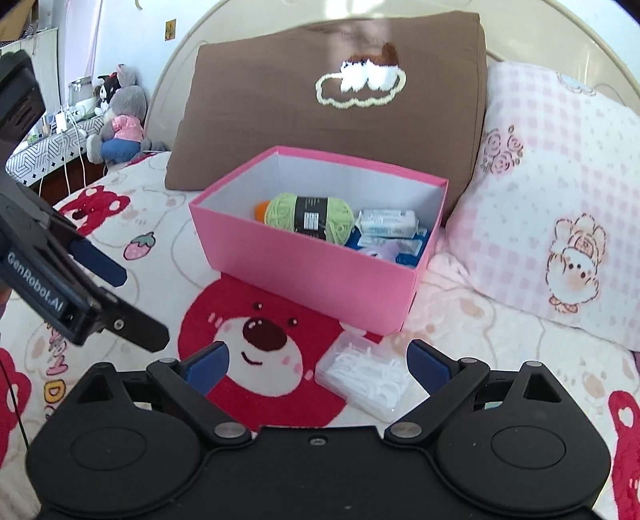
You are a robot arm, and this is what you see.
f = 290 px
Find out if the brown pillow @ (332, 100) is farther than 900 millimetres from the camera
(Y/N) N
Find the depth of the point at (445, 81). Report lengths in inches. 13.0
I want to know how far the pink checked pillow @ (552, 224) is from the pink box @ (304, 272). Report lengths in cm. 33.3
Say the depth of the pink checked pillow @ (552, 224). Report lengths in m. 0.301
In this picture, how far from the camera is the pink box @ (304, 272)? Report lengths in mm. 315
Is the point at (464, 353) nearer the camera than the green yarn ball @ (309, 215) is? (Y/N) Y
